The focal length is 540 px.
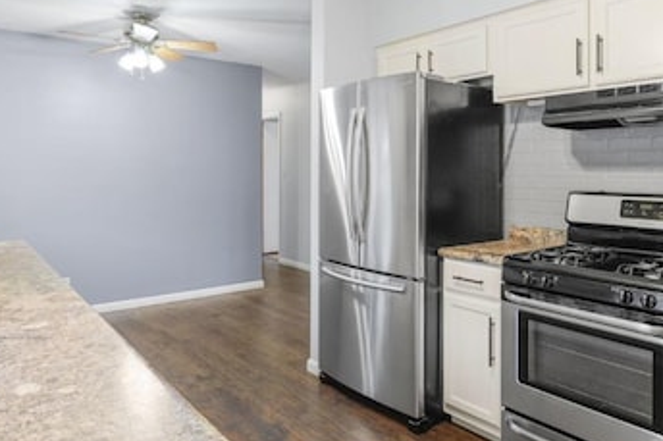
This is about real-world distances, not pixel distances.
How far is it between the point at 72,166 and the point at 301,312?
8.00 ft

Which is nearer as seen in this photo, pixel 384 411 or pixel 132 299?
pixel 384 411

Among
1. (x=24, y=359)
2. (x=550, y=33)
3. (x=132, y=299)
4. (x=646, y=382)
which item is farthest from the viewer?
(x=132, y=299)

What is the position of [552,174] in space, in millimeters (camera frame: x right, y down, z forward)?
(1200, -259, 2908)

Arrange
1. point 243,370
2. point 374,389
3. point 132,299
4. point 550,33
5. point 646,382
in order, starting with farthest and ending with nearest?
1. point 132,299
2. point 243,370
3. point 374,389
4. point 550,33
5. point 646,382

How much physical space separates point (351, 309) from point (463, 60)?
1.56 metres

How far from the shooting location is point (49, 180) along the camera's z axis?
15.7 ft

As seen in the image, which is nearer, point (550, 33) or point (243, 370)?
point (550, 33)

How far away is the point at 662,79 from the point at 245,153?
4270mm

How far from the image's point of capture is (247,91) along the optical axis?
226 inches

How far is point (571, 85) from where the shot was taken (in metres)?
2.48

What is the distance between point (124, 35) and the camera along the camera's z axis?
4226 mm

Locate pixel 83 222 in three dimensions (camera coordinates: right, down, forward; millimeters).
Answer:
(-2214, -4, 4962)

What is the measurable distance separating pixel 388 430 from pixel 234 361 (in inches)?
54.3

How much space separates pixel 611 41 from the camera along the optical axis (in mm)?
2330

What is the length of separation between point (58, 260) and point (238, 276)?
5.70 ft

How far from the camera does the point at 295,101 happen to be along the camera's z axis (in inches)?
282

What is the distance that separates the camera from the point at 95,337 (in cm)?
131

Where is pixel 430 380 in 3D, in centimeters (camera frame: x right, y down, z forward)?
(52, 82, 292)

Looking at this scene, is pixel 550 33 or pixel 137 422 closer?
pixel 137 422

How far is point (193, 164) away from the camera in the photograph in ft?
18.0

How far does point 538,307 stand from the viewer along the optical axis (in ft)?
7.67

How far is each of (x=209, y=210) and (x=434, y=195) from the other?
3.34m
